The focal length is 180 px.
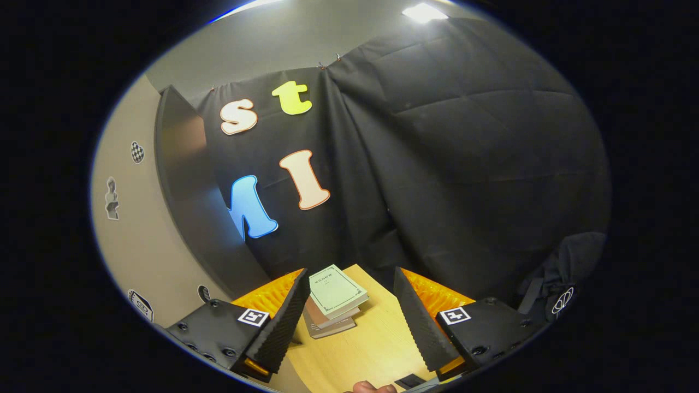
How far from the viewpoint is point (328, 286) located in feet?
1.781

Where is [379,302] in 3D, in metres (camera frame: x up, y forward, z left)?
(-0.414, 0.521, -0.103)

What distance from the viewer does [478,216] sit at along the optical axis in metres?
0.518

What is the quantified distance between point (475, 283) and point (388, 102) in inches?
39.31

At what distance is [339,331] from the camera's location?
1.375 ft

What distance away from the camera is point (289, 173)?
30.33 inches

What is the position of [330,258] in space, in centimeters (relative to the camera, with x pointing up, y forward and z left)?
(-33.8, 84.4, 10.1)

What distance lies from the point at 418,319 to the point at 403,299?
0.035m

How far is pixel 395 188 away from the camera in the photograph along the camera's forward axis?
0.722 m

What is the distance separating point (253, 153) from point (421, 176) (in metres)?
0.739

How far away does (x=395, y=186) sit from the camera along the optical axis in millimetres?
722

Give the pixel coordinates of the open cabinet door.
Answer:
(188, 197)

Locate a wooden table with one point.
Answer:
[371,344]

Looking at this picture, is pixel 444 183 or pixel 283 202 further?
pixel 283 202

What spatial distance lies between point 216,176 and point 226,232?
368 millimetres

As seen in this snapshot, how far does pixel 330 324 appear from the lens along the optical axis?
0.427 metres

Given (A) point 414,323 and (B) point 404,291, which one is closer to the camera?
(A) point 414,323

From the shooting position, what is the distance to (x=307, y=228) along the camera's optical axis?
0.796 metres

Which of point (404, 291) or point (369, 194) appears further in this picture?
point (369, 194)
